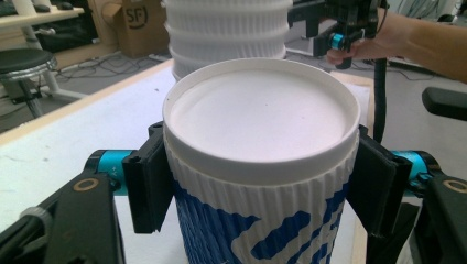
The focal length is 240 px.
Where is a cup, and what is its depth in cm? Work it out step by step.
Position in the image: (261, 113)
Edges: (169, 161), (353, 161)
Span in the image = 353 - 169 = 184 px
Real span: about 5.8 cm
Depth = focal length * real span / span in the image = 240 * 5.8 / 184 = 7.6 cm
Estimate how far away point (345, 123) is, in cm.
7.6
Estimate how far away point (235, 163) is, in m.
0.063
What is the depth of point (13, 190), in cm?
30.3
